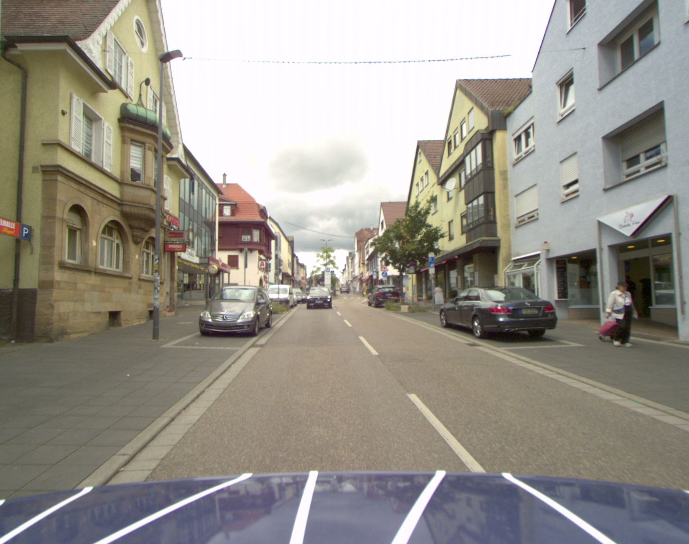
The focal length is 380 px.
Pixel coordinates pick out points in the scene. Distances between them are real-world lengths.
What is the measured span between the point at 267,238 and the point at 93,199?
132 ft

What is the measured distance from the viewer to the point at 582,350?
965cm

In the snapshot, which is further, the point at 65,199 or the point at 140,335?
the point at 140,335

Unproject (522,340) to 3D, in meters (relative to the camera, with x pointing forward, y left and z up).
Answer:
(11.33, -5.09, -2.00)

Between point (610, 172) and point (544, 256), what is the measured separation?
3983mm

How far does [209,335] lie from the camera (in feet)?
35.3

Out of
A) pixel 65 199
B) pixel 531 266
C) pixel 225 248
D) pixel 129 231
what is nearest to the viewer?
pixel 65 199

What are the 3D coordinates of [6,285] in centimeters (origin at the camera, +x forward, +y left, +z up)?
(889, 867, -36)

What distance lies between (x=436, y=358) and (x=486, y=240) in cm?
1197

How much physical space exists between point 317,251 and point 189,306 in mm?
24783

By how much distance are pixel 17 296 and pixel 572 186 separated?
18.9 metres

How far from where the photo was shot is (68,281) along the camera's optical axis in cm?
970

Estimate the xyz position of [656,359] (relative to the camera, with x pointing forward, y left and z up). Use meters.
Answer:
(8.42, -6.48, -1.85)

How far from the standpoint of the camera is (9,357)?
7646 millimetres

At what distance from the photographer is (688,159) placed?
9719 mm

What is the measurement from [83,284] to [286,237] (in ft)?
216

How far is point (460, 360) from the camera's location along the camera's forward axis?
867cm

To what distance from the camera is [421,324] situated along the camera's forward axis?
15.9 metres

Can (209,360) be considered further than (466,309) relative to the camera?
No

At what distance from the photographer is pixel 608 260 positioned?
1220cm

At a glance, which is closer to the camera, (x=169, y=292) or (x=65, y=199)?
(x=65, y=199)

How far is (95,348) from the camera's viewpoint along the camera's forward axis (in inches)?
353

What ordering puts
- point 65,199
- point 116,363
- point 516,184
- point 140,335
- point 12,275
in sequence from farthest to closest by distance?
point 516,184
point 140,335
point 65,199
point 12,275
point 116,363
